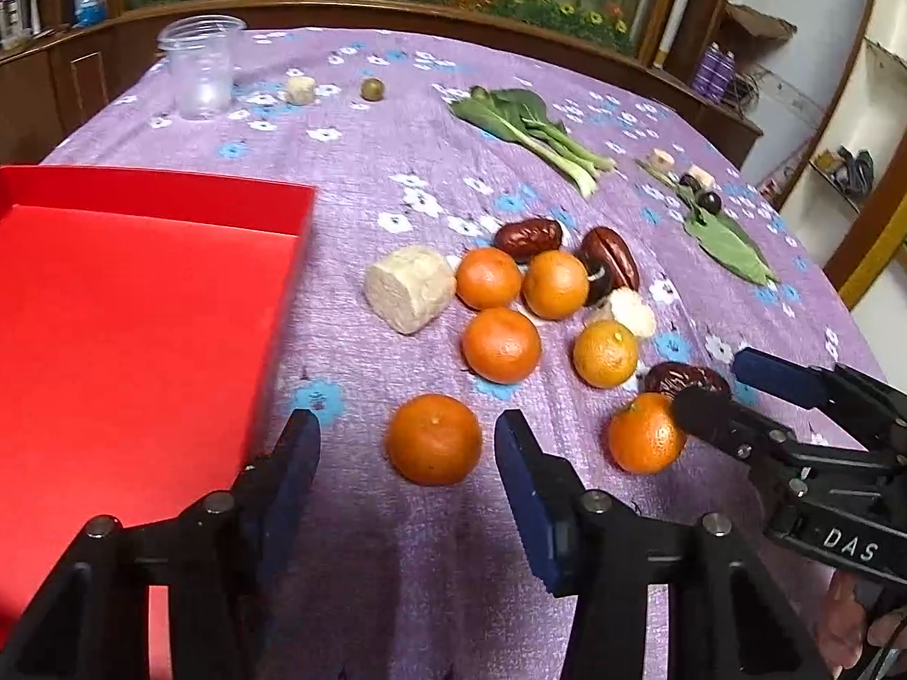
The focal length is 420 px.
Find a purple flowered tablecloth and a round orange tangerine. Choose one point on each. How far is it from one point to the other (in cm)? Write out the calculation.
Purple flowered tablecloth: at (688, 262), depth ≈ 28.8 cm
Round orange tangerine: at (434, 438), depth ≈ 13.8 cm
Offset in the image plane ≈ 23.2 cm
Depth offset = 28.8 - 13.8 = 15.0 cm
Distance = √(offset in the image plane² + depth offset²) = √(23.2² + 15.0²) = 27.6 cm
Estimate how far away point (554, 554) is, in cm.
6.7
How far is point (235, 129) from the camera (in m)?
0.31
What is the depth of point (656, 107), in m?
0.61
